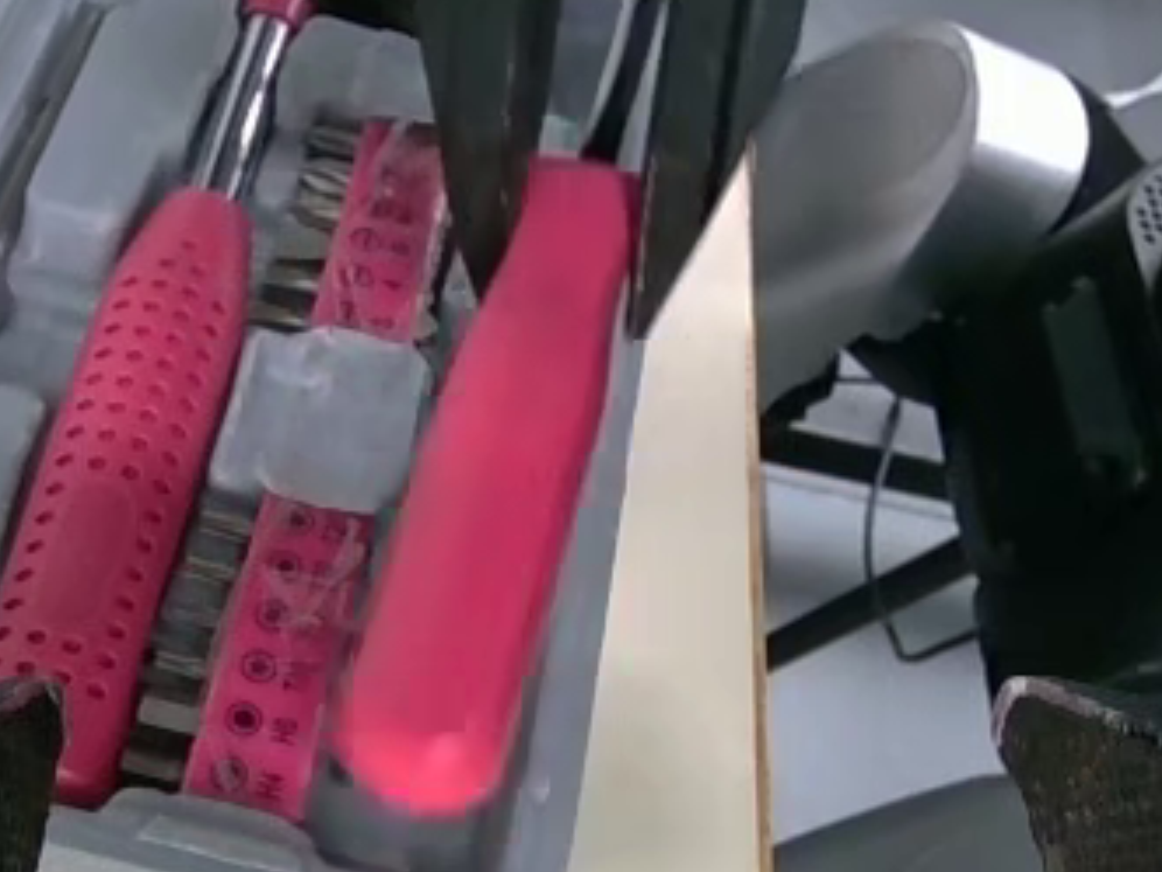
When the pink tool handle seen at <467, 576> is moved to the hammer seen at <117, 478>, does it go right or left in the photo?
Left.
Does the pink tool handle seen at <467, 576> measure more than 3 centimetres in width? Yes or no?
No.
